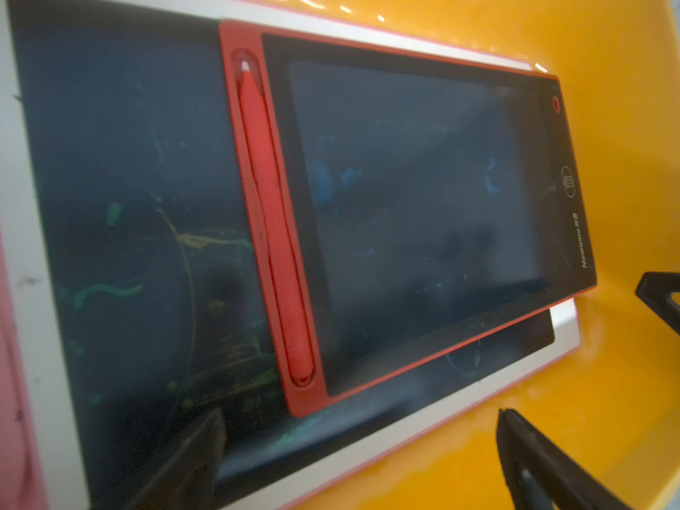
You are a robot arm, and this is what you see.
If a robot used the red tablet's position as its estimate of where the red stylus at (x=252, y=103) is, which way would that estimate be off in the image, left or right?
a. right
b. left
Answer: a
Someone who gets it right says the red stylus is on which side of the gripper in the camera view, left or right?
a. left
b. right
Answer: a
